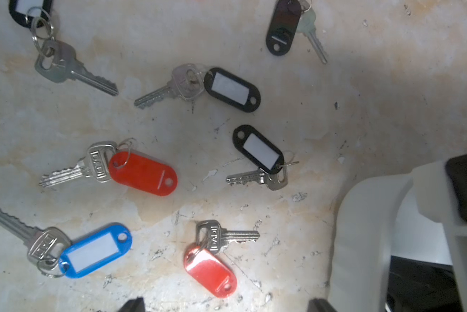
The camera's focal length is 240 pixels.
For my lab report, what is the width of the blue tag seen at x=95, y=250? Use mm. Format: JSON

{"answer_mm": 22}

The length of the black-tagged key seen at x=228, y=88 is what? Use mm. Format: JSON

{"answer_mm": 48}

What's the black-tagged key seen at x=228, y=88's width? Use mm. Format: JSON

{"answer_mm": 22}

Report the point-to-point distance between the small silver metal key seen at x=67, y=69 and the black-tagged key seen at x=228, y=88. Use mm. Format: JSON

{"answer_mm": 114}

